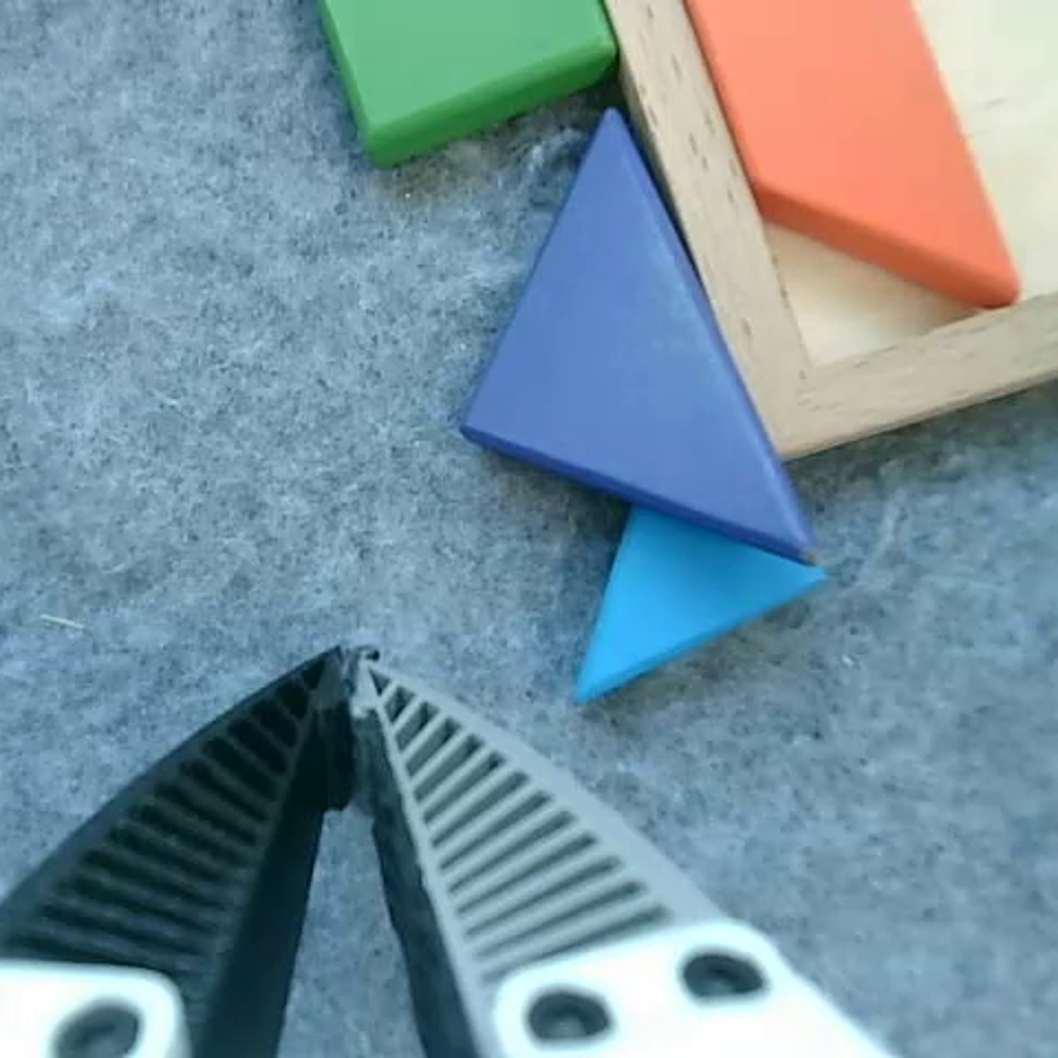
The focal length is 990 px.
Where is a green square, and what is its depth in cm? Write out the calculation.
Pixel: (437, 71)
Edges: (344, 82), (591, 82)
Apparent size = 591 - 344 = 247 px
Actual size ≈ 3.3 cm
Depth = focal length · actual size / apparent size = 990 · 3.3 / 247 = 13.2 cm
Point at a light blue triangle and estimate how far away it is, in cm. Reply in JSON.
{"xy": [682, 585], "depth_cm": 12.2}
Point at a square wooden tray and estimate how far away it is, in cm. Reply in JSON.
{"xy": [847, 353], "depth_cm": 12.4}
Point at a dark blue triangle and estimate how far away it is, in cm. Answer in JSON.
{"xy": [613, 386], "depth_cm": 12.1}
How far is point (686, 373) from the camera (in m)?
0.118
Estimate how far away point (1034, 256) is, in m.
0.125
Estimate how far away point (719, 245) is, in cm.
12.5
